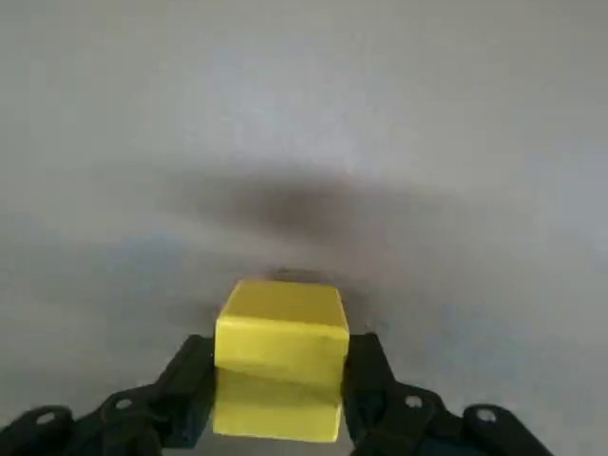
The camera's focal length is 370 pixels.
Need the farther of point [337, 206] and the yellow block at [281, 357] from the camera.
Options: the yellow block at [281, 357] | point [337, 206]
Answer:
point [337, 206]
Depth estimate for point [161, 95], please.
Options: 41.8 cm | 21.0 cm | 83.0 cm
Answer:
21.0 cm
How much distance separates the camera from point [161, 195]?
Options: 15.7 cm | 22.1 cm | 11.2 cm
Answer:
22.1 cm
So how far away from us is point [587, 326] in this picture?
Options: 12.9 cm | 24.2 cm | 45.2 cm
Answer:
24.2 cm
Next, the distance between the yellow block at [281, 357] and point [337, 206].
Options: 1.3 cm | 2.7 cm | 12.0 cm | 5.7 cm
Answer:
12.0 cm
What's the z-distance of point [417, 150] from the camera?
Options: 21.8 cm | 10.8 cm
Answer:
21.8 cm
